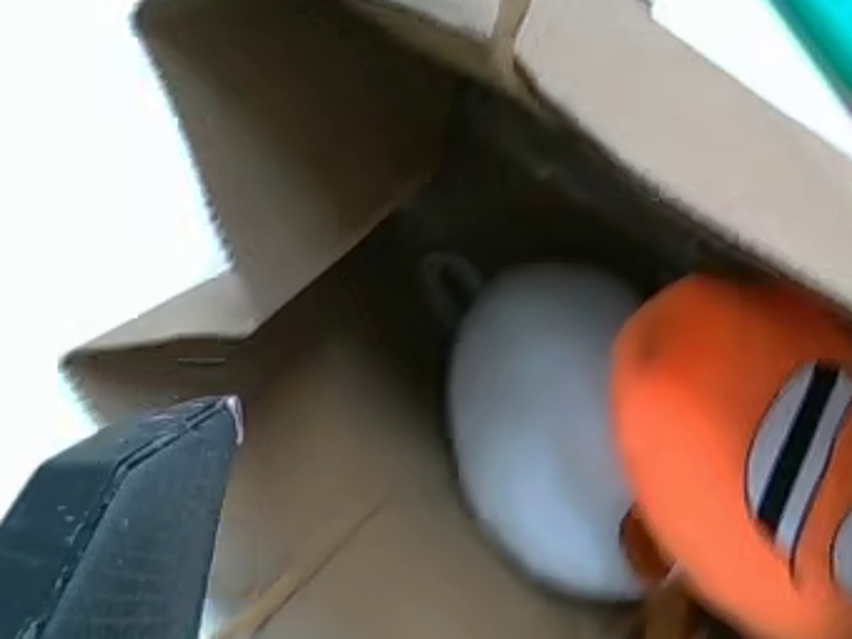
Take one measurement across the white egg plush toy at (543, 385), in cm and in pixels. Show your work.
Physical size ≈ 7.6 cm
Edges: (542, 264), (547, 584)
Size in the image = √((547 - 542)² + (584 - 264)²) = 320 px
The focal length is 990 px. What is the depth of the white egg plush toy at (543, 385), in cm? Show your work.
Distance from the camera = focal length × physical size / size in the image = 990 × 7.6 / 320 = 23.5 cm
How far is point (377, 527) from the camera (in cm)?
23.2
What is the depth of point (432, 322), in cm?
26.5
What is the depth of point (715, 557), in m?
0.185
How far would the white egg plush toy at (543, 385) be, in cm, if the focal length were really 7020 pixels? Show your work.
Distance from the camera = focal length × physical size / size in the image = 7020 × 7.6 / 320 = 166.7 cm
